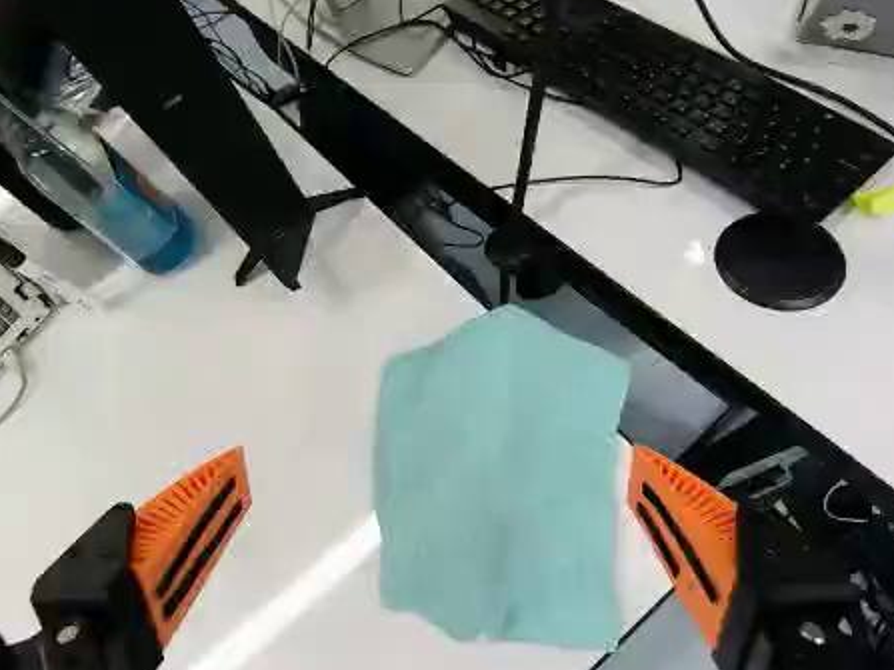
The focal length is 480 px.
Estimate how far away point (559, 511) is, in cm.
31.9
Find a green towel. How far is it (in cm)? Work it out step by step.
Position in the image: (503, 475)
Endpoints: (498, 641), (502, 307)
Span in the image = sqrt((502 - 498)^2 + (641 - 307)^2) = 334 px
Physical span: about 23.4 cm
Depth = focal length * physical span / span in the image = 480 * 23.4 / 334 = 33.6 cm
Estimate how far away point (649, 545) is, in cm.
32.3
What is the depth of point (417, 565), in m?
0.335
